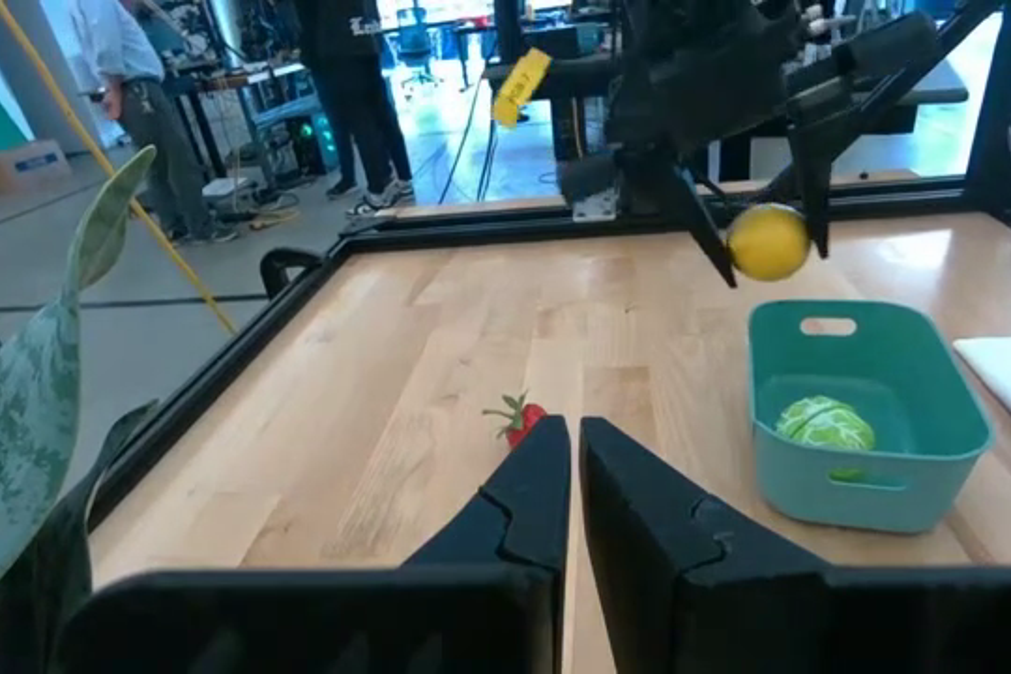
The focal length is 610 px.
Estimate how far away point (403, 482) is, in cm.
38.0
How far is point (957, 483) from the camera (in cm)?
27.4
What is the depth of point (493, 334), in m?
0.534
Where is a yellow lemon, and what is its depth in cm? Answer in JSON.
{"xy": [768, 234], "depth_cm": 31.9}
